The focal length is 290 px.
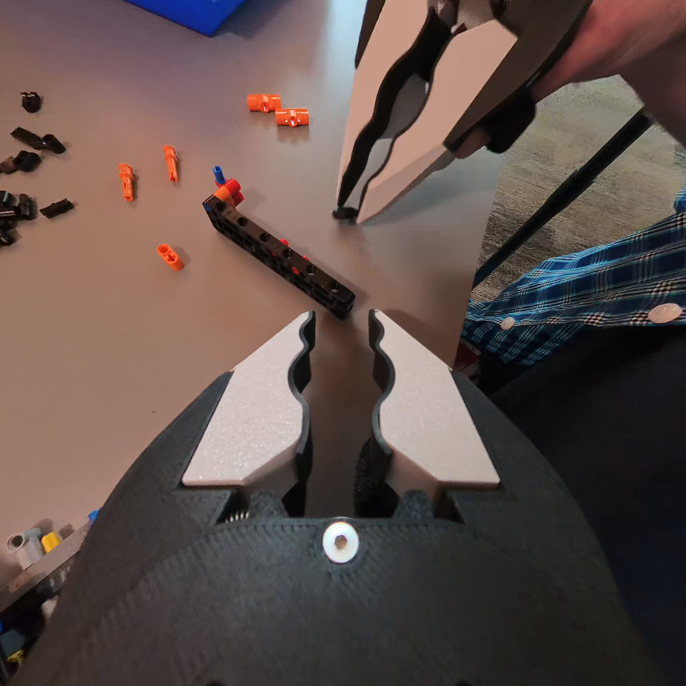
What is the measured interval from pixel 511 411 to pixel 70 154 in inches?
13.11

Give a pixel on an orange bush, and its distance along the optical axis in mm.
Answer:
(170,257), 170 mm

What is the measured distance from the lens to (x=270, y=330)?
0.169m

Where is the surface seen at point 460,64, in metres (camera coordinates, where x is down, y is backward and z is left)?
(-0.120, -0.124, -0.050)

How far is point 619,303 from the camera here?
0.161 m

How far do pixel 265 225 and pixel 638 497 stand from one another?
228 mm

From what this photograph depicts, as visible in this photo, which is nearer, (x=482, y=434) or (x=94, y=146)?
(x=482, y=434)

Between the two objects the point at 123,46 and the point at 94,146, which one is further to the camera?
the point at 123,46

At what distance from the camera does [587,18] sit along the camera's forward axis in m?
0.121

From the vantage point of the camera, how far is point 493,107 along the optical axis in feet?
0.398

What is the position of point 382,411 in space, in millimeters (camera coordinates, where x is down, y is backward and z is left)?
(19, -79, -11)

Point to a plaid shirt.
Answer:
[579,282]

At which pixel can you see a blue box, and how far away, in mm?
(193, 11), 221 mm

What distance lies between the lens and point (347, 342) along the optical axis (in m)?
0.171

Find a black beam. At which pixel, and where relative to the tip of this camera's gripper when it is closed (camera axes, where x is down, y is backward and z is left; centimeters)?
(278, 256), offset (-3.2, -0.7, 3.6)

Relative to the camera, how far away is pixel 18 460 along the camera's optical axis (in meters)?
0.138

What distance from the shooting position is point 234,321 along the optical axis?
16.9 cm

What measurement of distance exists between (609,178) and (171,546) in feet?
6.216

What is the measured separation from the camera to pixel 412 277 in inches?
7.39

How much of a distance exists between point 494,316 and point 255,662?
275mm

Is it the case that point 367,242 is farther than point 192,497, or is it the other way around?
point 367,242
